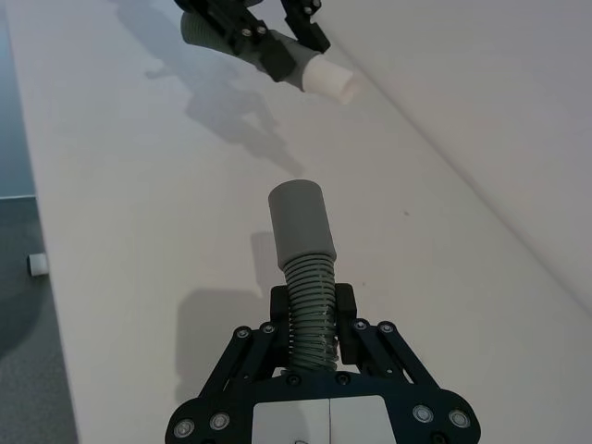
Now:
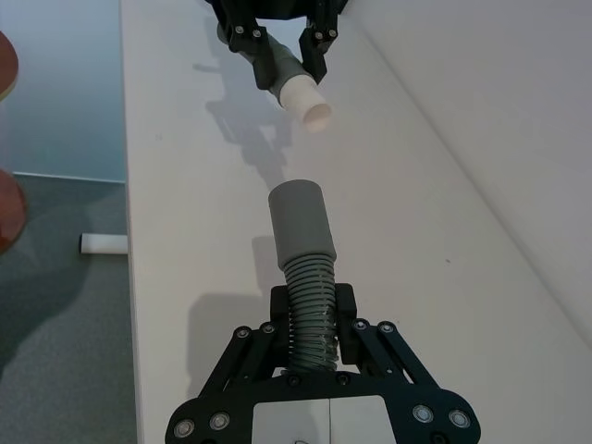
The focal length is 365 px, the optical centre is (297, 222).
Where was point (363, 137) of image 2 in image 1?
[301, 102]
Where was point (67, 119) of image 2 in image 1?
out of view
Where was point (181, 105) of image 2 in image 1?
[90, 96]
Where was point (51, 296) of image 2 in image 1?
[6, 328]
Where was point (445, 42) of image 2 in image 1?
out of view
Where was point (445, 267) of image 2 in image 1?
[405, 224]
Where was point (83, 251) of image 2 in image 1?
[34, 273]
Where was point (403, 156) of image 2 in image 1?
[347, 116]
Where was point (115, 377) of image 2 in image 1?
hidden
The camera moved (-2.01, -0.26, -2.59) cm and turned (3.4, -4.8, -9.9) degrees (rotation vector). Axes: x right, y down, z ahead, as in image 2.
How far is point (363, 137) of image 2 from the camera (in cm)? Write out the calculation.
Same point in image 1: (301, 102)
Lens distortion: small
Without the rotation = (301, 102) rotated by (-3.4, 4.8, 9.9) degrees = (350, 130)
Shift in x = 350 − 363 = -13 px
Pixels from centre = 350 − 297 = 53 px
Depth = (focal length × move right − pixels from centre × move ahead) ÷ shift = (365 × (-2.01) − 53 × (-2.59)) ÷ (-13) = (-733.65 − (-137.27)) ÷ (-13) = -596.38 ÷ (-13) = 45.9 cm
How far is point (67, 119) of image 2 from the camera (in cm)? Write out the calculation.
Same point in image 1: out of view, so can't triangulate
Depth by eye ≈ 93.9 cm
